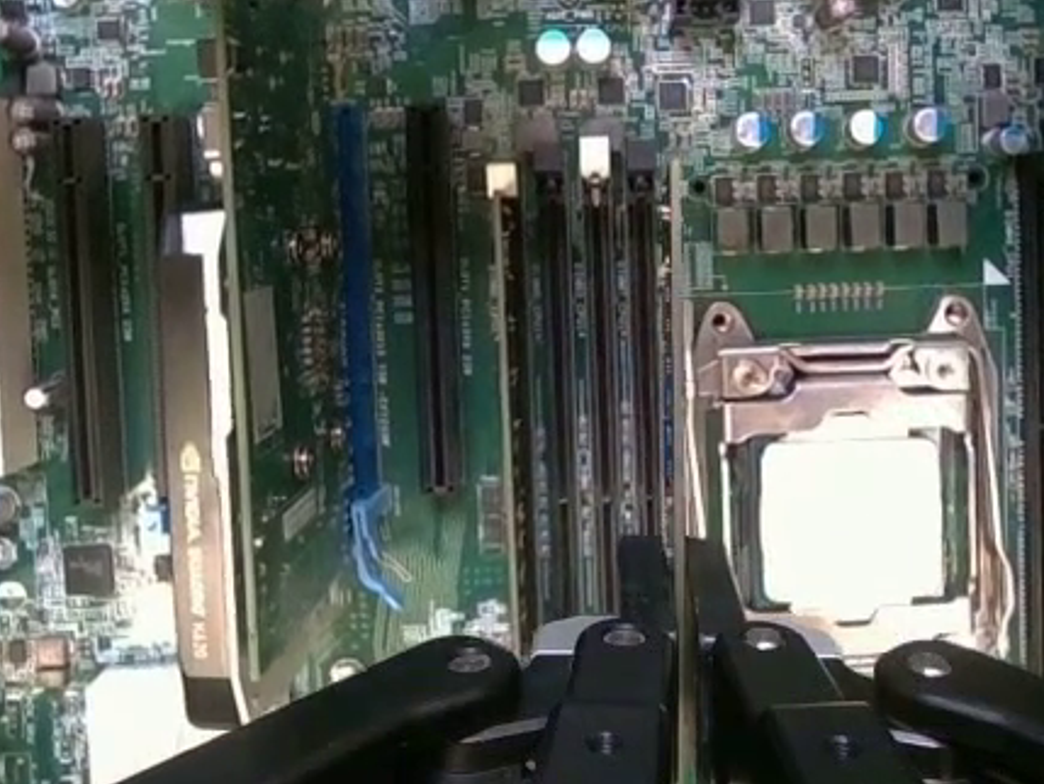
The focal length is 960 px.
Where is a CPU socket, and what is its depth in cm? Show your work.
Pixel: (848, 456)
Opposite edges: (692, 485), (998, 478)
Apparent span = √((998 - 692)² + (485 - 478)²) = 306 px
True span ≈ 7.4 cm
Distance = focal length · true span / apparent span = 960 · 7.4 / 306 = 23.2 cm
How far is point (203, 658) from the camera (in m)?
0.160
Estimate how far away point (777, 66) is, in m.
0.227
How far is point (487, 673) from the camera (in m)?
0.098
